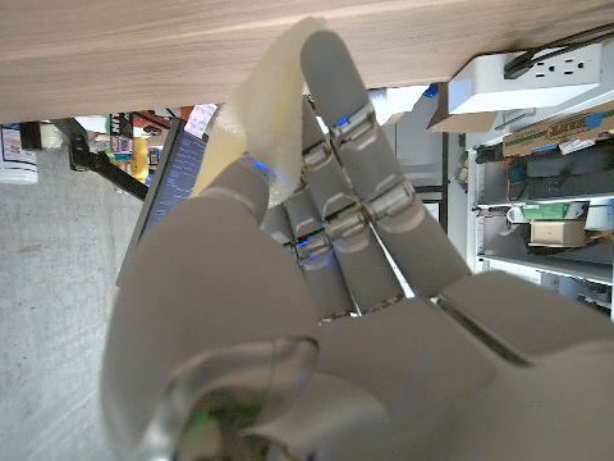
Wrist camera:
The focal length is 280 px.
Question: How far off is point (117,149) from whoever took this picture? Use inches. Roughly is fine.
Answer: That's 42 in.

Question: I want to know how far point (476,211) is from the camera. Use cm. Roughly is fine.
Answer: Roughly 201 cm.

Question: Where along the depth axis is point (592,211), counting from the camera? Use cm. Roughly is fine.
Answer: It's about 130 cm away.

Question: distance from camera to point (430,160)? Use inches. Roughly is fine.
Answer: Estimated at 83 in.

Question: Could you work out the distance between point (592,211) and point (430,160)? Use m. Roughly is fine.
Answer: I get 0.94 m.

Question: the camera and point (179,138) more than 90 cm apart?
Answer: no

